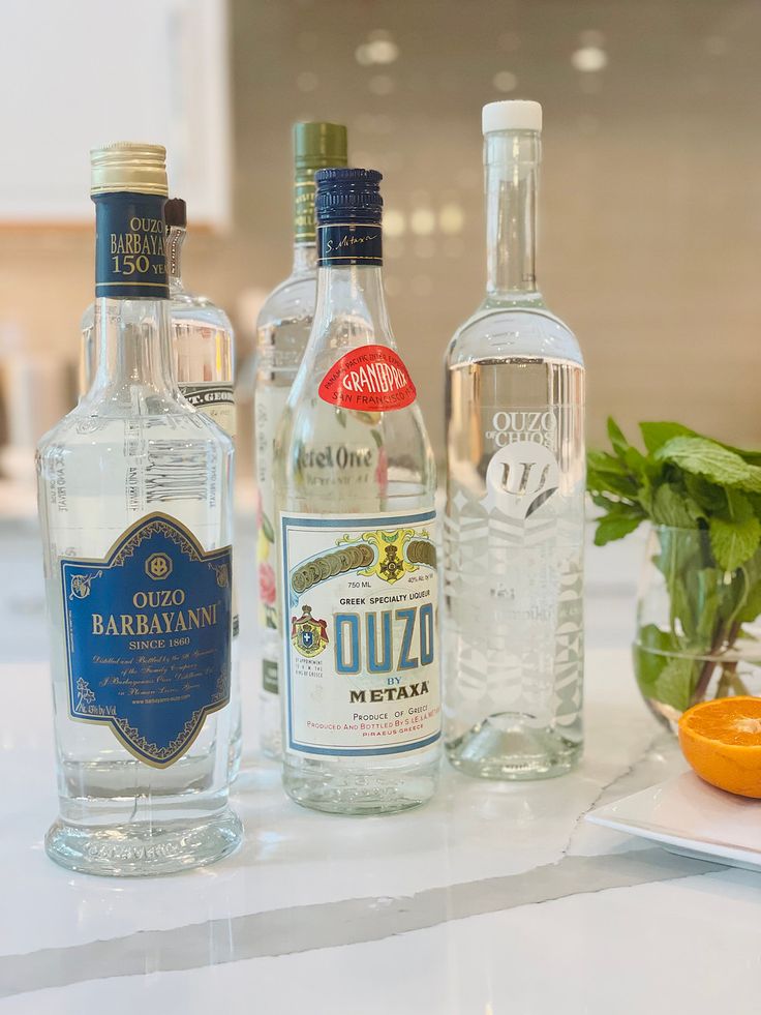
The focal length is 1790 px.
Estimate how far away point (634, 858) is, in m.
0.770
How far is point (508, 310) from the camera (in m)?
0.875
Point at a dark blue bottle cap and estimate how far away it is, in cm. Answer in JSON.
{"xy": [348, 196], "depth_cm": 80.2}
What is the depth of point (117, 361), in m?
0.784
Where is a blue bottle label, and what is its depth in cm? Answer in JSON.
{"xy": [150, 636], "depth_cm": 76.0}
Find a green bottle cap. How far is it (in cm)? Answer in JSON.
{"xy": [308, 162], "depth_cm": 88.6}
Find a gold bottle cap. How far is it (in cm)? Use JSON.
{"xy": [129, 169], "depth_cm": 74.5}
